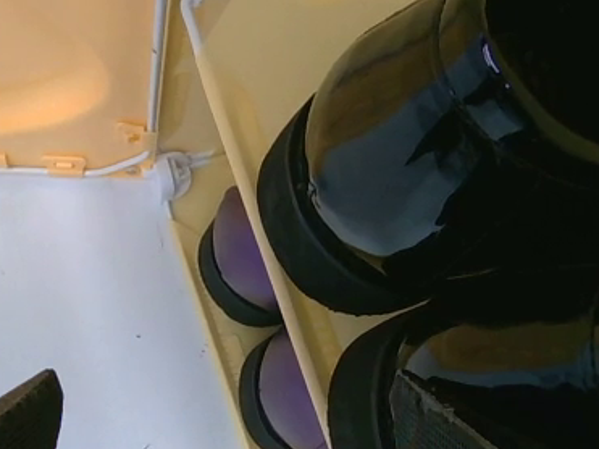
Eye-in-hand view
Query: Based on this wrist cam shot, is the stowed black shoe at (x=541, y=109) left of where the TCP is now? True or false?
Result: false
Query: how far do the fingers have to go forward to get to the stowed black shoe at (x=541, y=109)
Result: 0.8 inches
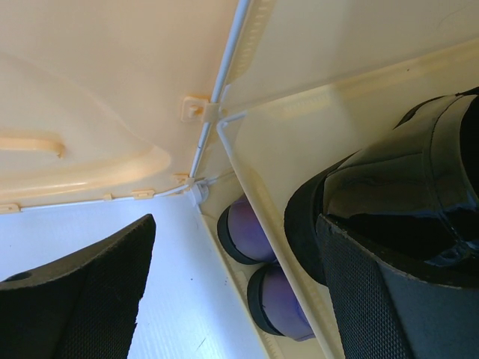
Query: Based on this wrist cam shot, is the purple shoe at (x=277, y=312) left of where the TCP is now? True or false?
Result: false
